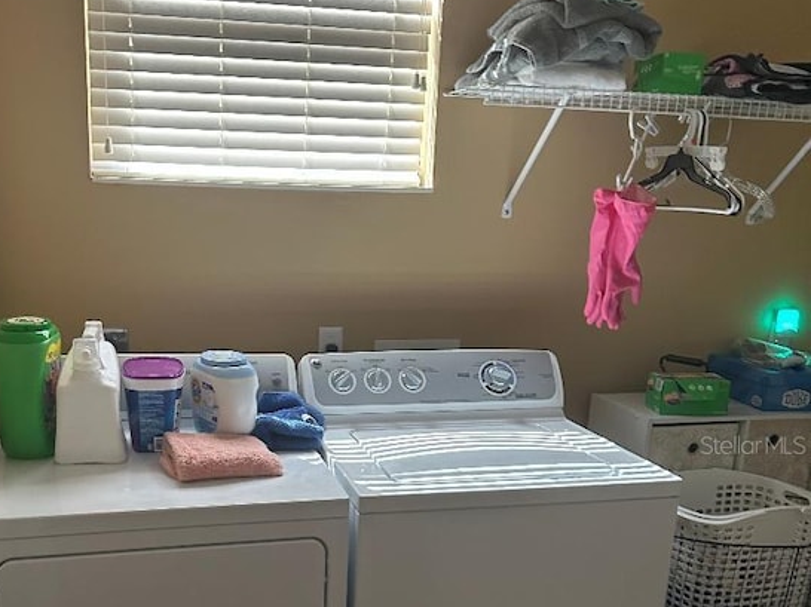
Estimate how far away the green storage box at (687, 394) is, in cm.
249.0
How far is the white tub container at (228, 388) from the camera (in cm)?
201.6
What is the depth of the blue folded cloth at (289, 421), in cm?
204.3
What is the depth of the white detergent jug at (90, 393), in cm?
188.2
